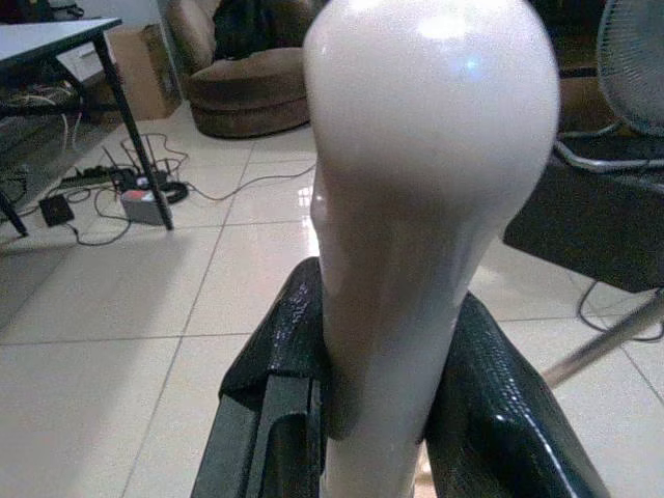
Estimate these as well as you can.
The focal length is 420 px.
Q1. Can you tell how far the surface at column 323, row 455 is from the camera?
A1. 6.3 cm

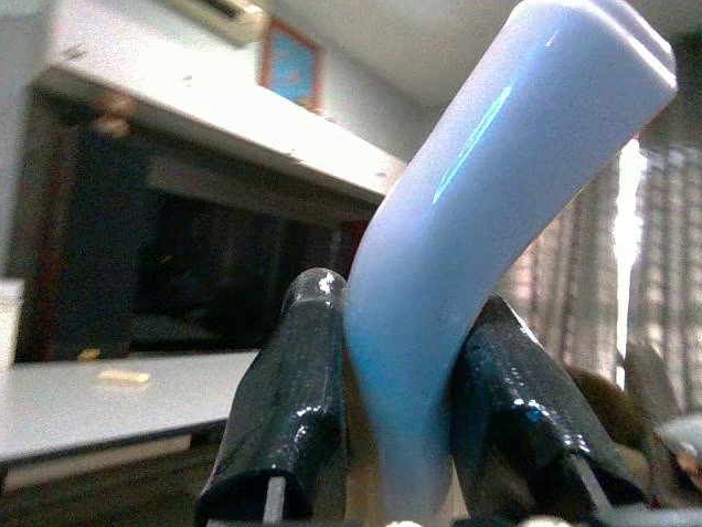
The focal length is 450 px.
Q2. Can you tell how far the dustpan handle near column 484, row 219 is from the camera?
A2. 6.4 cm

